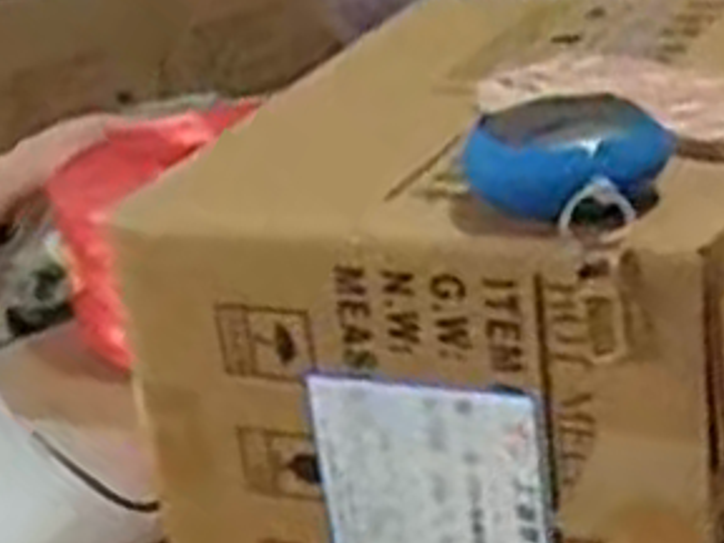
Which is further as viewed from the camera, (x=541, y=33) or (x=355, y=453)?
(x=541, y=33)

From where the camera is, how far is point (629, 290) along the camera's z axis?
23.79 inches

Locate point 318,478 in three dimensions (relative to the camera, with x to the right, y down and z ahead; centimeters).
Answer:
(-2.0, 9.5, 72.0)

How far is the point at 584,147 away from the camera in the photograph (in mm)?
616

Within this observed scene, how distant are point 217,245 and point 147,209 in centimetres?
4.2

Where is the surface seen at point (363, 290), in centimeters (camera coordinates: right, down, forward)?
(0.1, 0.8, 66.3)

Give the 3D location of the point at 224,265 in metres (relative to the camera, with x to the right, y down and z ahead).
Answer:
(-0.060, -0.003, 0.689)

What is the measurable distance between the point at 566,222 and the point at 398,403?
0.412 ft

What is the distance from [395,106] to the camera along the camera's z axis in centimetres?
86.3

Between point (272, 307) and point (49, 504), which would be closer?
point (272, 307)

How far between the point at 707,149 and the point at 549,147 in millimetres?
90

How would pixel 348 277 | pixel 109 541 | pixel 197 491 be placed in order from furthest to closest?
pixel 109 541 > pixel 197 491 > pixel 348 277

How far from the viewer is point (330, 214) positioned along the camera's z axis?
30.82 inches

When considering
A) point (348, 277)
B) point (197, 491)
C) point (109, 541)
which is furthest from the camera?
point (109, 541)

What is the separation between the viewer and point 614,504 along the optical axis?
0.658 meters

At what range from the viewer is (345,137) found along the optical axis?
0.841 meters

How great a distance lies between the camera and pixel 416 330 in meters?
0.662

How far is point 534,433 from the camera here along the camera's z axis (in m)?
0.659

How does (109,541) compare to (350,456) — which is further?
(109,541)

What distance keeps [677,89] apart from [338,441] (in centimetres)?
23.1

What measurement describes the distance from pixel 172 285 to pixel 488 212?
0.498 feet

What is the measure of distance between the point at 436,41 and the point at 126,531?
0.320m

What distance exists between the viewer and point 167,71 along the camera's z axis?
8.032 ft
